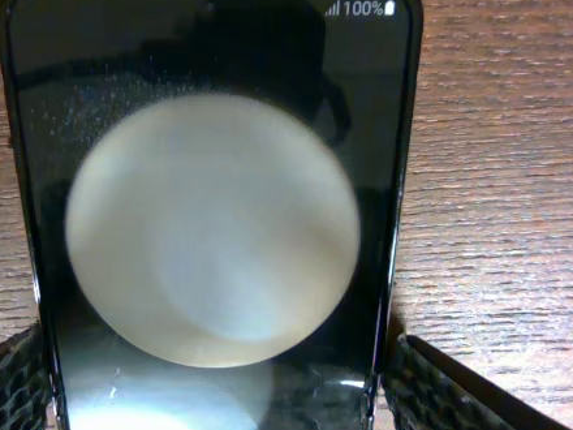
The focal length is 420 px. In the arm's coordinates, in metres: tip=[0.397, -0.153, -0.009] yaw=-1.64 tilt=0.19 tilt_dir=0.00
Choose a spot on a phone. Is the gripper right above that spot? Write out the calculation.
Phone: pixel (120, 41)
Where the gripper would land: (225, 354)
Error right in the image ≈ -0.020 m
Error up in the image ≈ 0.066 m
Image right, in the arm's axes = (cos(yaw), sin(yaw)) = (cos(-1.64), sin(-1.64)) = (-0.069, -0.998)
Image up, in the arm's axes = (-sin(yaw), cos(yaw)) = (0.998, -0.069)
Move = error right × image right + error up × image up = -0.020 × (-0.069, -0.998) + 0.066 × (0.998, -0.069) = (0.067, 0.015) m
Goal = tip + move = (0.397, -0.153) + (0.067, 0.015) = (0.464, -0.138) m
Length of the move = √(0.067² + 0.015²) = 0.069 m
Lined up (within 0.02 m)? 0.069 ≥ 0.02, so no
